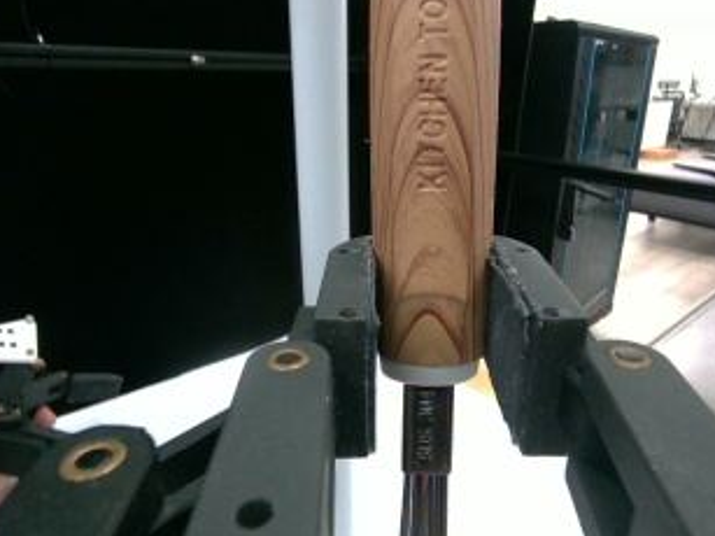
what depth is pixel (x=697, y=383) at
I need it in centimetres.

164.0 cm

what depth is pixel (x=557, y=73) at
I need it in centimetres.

135.7 cm

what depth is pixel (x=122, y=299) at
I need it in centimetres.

115.2 cm

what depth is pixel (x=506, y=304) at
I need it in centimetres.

8.7 cm

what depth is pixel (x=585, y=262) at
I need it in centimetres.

183.0 cm

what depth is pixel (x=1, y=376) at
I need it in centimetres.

37.3 cm

